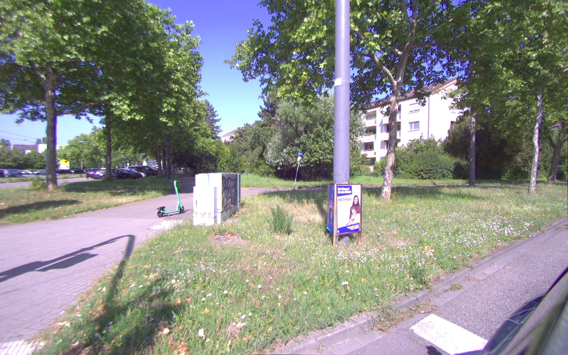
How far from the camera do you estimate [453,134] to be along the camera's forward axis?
4054 cm

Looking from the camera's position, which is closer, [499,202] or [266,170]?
[499,202]

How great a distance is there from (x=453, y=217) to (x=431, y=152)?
31.6 metres

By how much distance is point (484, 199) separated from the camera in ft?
42.8

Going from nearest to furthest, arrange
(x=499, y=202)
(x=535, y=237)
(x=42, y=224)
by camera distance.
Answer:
(x=535, y=237), (x=42, y=224), (x=499, y=202)

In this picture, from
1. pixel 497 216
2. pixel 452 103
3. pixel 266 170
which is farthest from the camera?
pixel 266 170

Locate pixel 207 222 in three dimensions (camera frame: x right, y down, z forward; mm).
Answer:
(-2030, 1289, 8220)

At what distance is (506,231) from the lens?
6.56 meters

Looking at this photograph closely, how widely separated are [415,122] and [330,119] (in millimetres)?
27240

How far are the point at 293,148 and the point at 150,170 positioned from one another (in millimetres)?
36333

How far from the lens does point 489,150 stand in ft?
122

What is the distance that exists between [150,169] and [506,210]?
54429 mm

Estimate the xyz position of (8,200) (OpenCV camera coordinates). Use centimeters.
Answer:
(-1188, 111, 1286)

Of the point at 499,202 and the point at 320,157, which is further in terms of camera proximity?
the point at 320,157

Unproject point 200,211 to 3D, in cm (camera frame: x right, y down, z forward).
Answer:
(-225, 100, 825)

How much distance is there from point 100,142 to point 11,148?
56.7 m

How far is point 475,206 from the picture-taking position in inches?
425

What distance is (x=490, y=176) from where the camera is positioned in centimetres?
4092

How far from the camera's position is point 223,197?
865cm

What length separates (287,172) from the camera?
3480 centimetres

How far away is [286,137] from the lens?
92.1 feet

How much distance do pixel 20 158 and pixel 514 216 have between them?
93.1m

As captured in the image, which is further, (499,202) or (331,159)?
(331,159)
